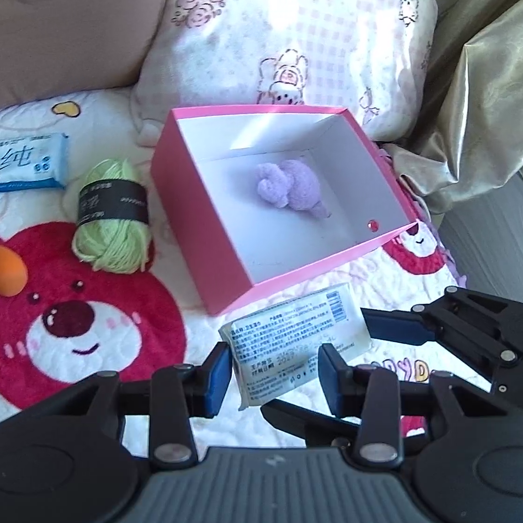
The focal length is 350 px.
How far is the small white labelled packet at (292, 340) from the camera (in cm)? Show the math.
Physical size ~ 4.0 cm
Endpoints: (279, 303), (308, 381)
Size in pixels = sqrt((308 - 279)**2 + (381 - 303)**2) = 83 px
Depth = focal length * physical size / size in pixels = 350 * 4.0 / 83 = 16.9 cm
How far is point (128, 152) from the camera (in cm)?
39.8
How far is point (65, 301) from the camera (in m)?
0.299
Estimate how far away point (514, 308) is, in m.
0.158
